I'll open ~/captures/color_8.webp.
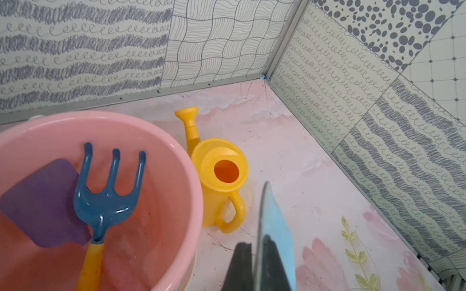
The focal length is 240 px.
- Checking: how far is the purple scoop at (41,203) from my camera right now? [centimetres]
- 30.5 cm
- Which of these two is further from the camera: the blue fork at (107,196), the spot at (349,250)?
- the spot at (349,250)
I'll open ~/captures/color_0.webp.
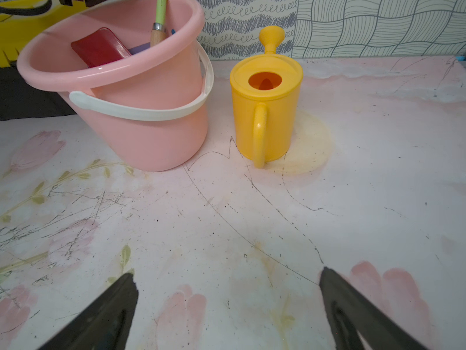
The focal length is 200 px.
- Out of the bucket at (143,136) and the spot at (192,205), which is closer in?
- the bucket at (143,136)
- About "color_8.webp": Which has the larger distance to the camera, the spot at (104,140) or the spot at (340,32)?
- the spot at (340,32)
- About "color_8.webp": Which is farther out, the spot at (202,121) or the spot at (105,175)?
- the spot at (202,121)
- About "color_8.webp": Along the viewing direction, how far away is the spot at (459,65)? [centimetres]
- 45.0 cm
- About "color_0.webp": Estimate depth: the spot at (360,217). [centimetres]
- 26.4 cm
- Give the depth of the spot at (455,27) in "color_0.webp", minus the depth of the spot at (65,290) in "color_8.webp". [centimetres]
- 8.0 cm
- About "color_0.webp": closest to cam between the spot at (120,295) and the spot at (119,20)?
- the spot at (120,295)
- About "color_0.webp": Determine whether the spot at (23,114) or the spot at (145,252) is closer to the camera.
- the spot at (145,252)
